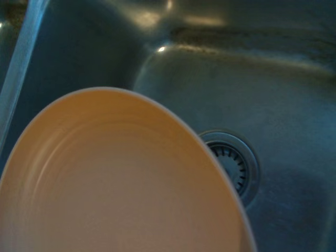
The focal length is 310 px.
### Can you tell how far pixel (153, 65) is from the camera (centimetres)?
Roughly 45.9 centimetres from the viewpoint.

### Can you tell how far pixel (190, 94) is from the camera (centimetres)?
Roughly 42.7 centimetres from the viewpoint.

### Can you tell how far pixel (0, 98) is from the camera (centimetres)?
Roughly 31.4 centimetres from the viewpoint.

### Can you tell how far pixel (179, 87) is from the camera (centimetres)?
Roughly 43.7 centimetres from the viewpoint.

